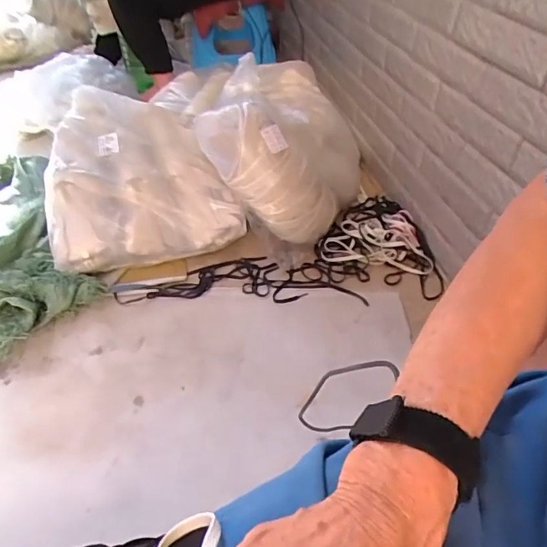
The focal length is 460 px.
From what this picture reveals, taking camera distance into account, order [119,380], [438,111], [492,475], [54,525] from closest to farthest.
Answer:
[492,475], [54,525], [119,380], [438,111]

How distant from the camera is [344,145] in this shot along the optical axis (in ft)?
3.708

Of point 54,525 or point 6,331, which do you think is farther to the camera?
point 6,331

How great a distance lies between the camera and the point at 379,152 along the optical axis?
3.932 feet

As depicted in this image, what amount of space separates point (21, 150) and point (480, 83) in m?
1.398

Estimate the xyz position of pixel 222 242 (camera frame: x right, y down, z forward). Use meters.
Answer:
(-0.113, -0.070, 1.019)

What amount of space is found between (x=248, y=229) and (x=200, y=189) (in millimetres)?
139

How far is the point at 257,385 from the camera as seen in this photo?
2.561 feet

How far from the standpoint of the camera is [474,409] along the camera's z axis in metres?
0.223

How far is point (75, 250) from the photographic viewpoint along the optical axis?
37.26 inches

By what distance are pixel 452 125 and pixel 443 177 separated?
3.90 inches

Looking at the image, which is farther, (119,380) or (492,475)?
(119,380)

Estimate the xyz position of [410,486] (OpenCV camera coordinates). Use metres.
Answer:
(0.061, 0.095, 0.205)

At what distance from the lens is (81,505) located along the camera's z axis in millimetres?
640

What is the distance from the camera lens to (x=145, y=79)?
5.994 feet

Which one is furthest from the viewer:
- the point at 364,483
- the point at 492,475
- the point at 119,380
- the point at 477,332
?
the point at 119,380

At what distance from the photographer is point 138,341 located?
0.869 metres

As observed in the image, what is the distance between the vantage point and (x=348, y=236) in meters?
1.073

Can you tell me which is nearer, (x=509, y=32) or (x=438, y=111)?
(x=509, y=32)

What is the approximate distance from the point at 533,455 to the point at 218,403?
54.7 centimetres

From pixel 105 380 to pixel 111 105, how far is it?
63.7cm

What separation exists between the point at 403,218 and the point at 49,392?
795 millimetres

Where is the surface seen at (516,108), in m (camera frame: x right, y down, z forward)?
(0.360, -0.244, 0.677)
